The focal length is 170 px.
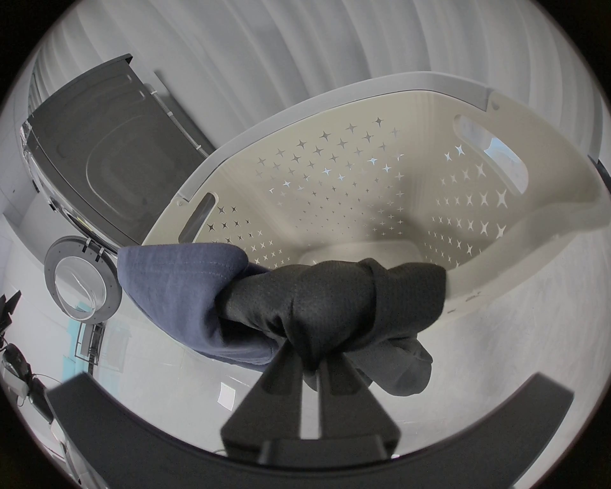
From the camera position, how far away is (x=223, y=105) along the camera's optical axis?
47.9cm

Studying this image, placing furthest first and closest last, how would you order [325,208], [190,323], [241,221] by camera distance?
[325,208] > [241,221] > [190,323]

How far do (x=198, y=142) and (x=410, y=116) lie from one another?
2.042 feet

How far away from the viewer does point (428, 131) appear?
16.0 centimetres

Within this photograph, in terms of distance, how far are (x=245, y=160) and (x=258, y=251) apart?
7.15 inches

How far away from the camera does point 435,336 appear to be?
24.5cm

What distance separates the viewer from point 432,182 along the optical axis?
0.20 m

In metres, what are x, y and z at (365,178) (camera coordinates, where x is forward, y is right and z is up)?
(0.267, 0.103, 0.115)

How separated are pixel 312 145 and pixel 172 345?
0.88 meters

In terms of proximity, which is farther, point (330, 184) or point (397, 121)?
point (330, 184)

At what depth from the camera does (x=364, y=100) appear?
16.7cm

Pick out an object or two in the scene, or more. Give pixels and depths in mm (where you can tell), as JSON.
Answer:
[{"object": "black garment", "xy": [331, 306]}, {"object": "navy garment", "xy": [181, 283], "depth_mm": 78}]

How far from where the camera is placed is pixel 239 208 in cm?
30.6

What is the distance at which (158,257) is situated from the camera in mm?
89

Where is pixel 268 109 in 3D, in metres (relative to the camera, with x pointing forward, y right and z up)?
(0.477, -0.132, 0.476)

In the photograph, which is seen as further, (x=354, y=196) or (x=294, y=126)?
(x=354, y=196)

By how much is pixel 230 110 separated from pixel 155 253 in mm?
703

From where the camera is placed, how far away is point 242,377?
13.83 inches
